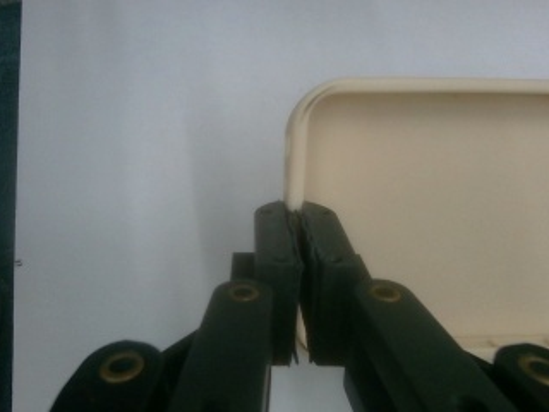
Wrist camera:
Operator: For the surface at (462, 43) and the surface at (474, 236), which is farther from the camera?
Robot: Probably the surface at (462, 43).
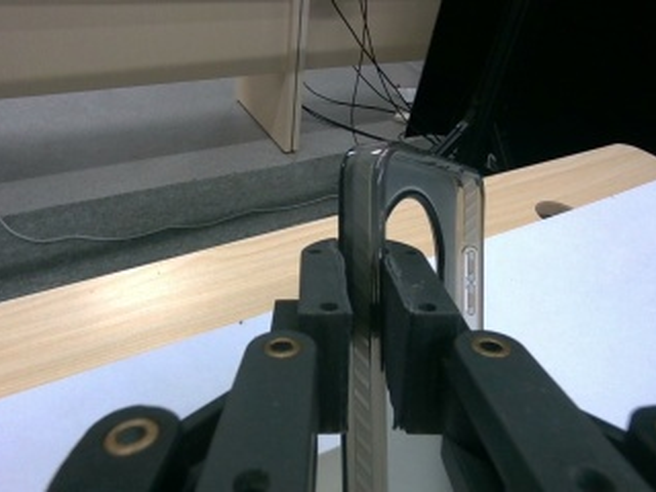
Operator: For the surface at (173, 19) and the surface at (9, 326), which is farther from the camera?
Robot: Probably the surface at (173, 19).
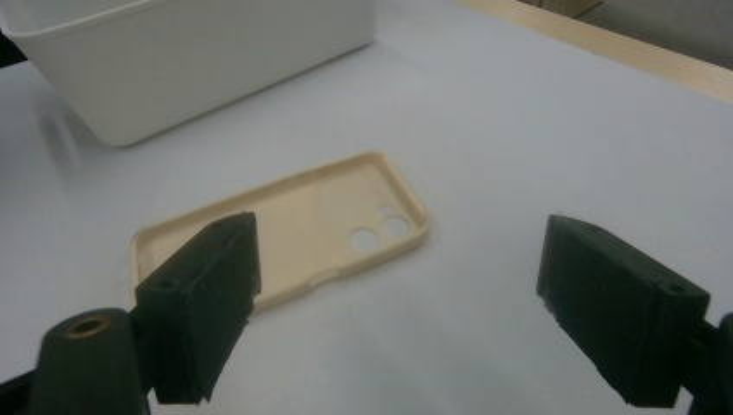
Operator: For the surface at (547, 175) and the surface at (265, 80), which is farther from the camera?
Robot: Probably the surface at (265, 80).
